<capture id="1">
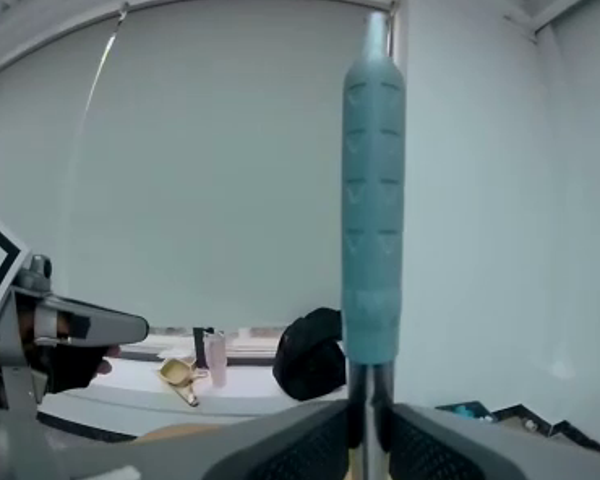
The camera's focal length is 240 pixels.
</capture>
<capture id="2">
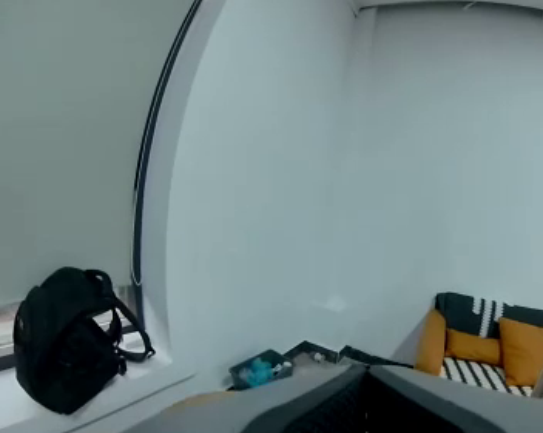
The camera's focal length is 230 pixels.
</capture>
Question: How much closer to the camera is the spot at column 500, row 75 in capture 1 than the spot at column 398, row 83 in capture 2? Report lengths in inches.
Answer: 13.9 in.

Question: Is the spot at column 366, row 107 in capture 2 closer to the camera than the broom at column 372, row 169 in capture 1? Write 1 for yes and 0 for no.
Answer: 0

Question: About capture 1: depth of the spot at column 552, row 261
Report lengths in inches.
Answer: Roughly 35.9 in.

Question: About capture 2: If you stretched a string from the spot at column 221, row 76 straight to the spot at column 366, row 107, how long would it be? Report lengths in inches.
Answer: Roughly 40.3 in.

